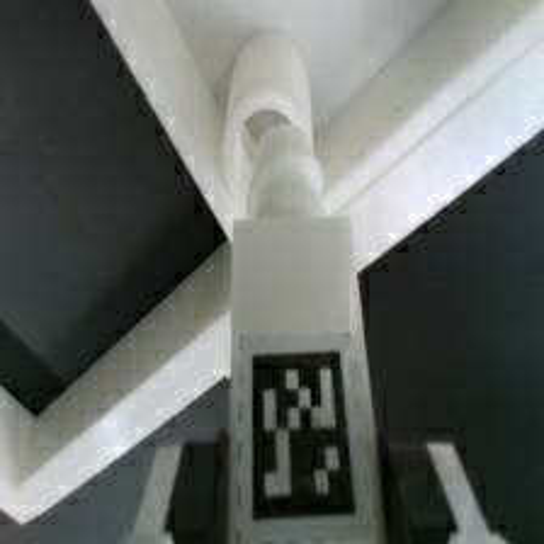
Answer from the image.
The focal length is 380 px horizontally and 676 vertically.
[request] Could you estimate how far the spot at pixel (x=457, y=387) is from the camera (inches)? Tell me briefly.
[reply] That's 9.5 inches.
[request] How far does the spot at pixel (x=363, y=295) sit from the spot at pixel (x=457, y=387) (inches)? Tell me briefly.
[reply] Best guess: 3.2 inches.
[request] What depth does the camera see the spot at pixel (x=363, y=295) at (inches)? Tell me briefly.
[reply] I'd say 8.3 inches.
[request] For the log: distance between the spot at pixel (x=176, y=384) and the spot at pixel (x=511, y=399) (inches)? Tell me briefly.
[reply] Close to 8.2 inches.
